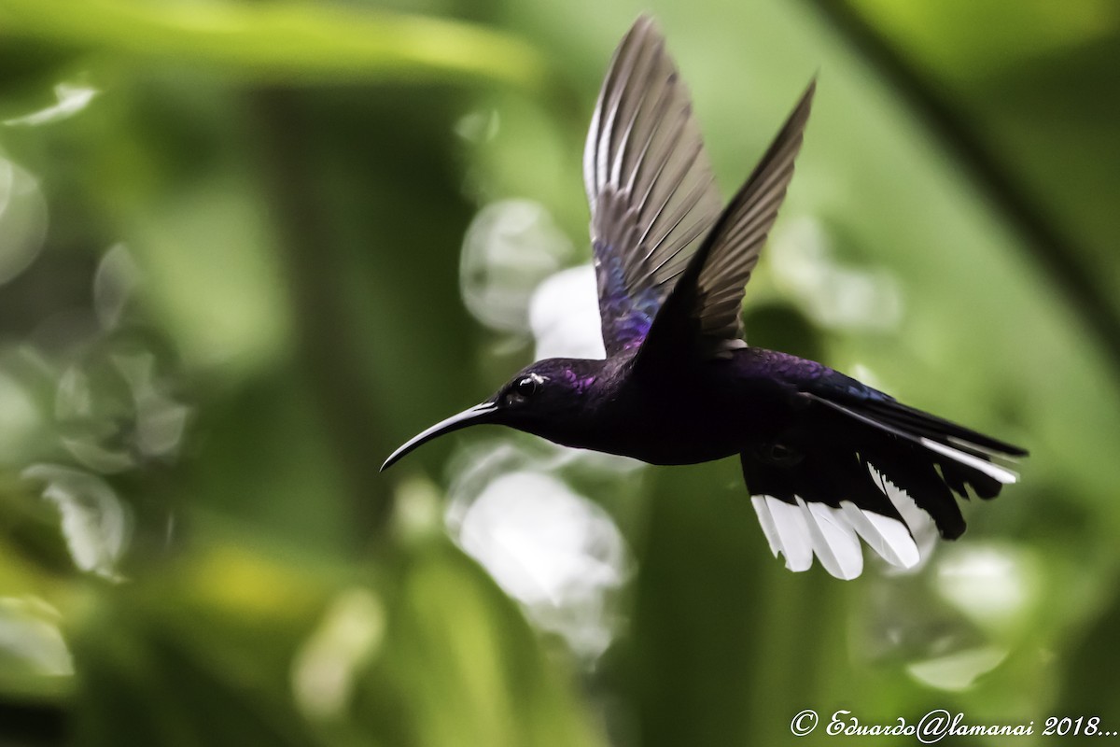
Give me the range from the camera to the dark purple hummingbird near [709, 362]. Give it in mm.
368

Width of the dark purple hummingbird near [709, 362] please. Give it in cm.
10.6

